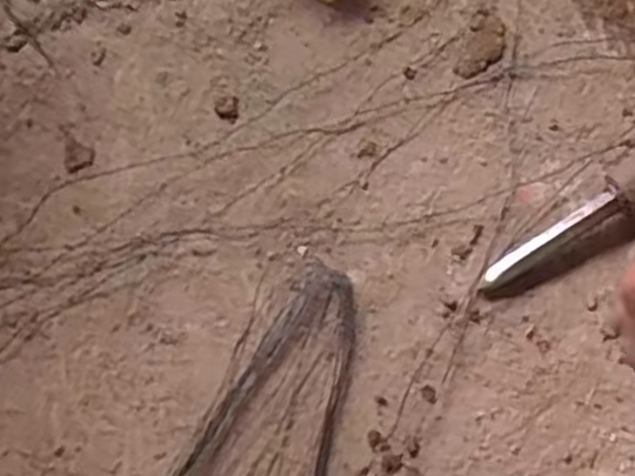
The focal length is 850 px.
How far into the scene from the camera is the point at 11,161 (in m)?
0.756

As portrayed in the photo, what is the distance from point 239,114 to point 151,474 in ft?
0.960

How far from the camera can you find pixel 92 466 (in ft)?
2.165

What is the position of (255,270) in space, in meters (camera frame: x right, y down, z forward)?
(-0.046, 0.025, 0.685)

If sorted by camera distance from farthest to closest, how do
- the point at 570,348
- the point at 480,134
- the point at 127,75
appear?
the point at 127,75 → the point at 480,134 → the point at 570,348

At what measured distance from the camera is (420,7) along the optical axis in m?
0.730

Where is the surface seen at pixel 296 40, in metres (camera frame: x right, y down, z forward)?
(-0.016, -0.171, 0.741)

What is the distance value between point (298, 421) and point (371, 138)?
0.763 ft

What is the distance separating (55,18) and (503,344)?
497 millimetres

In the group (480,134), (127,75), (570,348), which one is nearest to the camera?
(570,348)

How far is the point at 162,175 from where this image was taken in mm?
721

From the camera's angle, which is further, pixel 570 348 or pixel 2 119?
pixel 2 119

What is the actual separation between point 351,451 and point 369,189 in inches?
8.03

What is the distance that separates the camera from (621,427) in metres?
0.588

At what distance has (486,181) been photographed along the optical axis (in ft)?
2.192

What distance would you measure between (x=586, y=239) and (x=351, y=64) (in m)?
0.250

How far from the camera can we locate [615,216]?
615 millimetres

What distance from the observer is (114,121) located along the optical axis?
75.3cm

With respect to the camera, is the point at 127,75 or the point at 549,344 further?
the point at 127,75

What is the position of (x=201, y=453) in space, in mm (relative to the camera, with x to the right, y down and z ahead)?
(-82, 156, 644)

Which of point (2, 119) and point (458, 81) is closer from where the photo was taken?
point (458, 81)

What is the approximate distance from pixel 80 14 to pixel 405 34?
29.6 cm

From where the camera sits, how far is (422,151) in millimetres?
689
